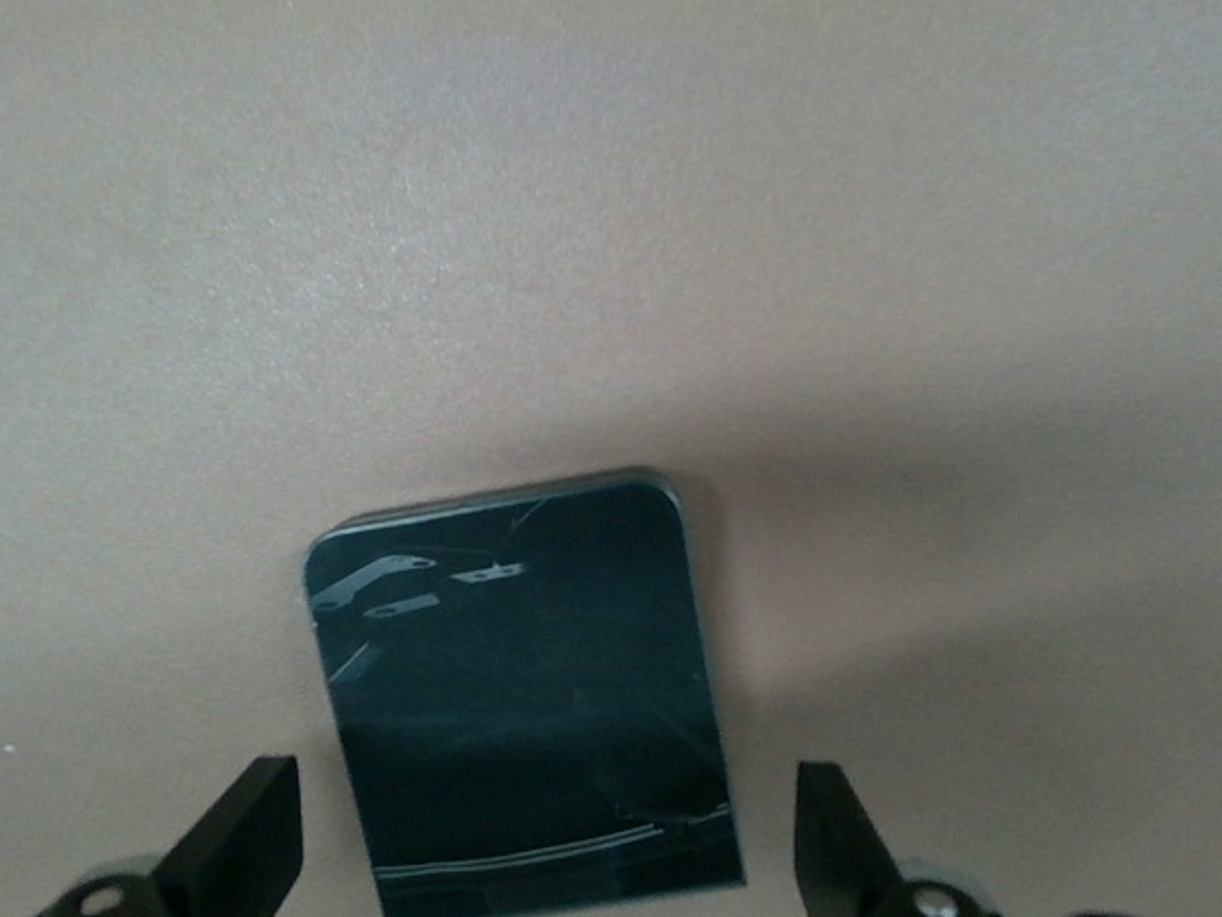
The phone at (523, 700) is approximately 7.2 centimetres in width.
